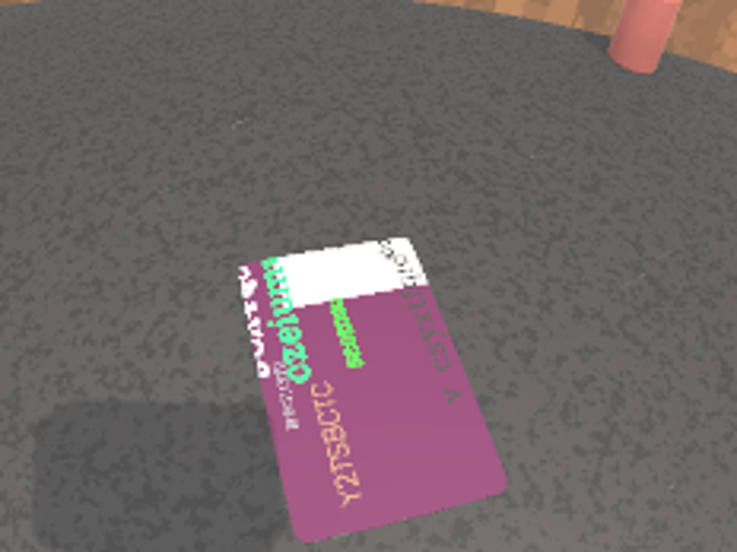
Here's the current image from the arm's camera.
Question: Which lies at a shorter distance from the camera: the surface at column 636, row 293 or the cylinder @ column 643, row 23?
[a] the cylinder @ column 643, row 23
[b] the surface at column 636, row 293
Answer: [b] the surface at column 636, row 293

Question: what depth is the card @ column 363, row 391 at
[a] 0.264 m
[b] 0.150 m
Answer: [b] 0.150 m

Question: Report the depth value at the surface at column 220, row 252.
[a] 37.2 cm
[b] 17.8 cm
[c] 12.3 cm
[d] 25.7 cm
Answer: [b] 17.8 cm

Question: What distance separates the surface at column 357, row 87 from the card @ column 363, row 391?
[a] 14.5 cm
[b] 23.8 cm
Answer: [a] 14.5 cm

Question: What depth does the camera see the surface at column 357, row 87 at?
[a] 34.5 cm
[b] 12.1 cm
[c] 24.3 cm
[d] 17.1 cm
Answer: [c] 24.3 cm

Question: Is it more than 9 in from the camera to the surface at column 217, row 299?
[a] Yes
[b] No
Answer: [b] No

